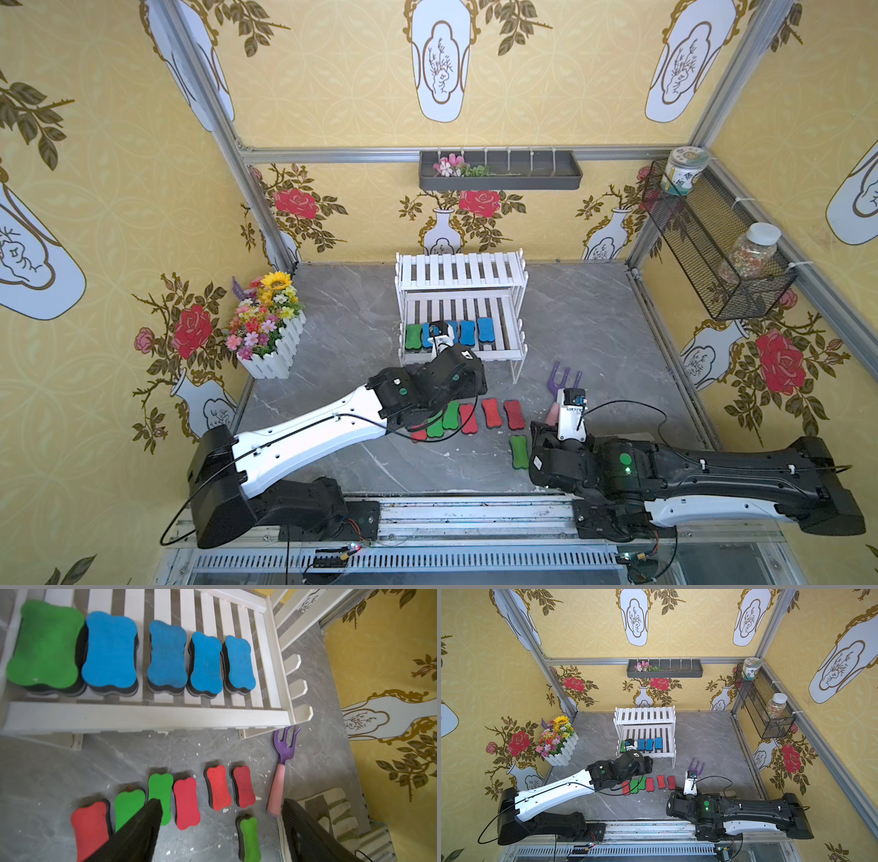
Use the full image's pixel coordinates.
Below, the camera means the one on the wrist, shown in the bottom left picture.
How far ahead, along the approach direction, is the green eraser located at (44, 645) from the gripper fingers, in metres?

0.067 metres

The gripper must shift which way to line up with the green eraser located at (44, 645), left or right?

Left

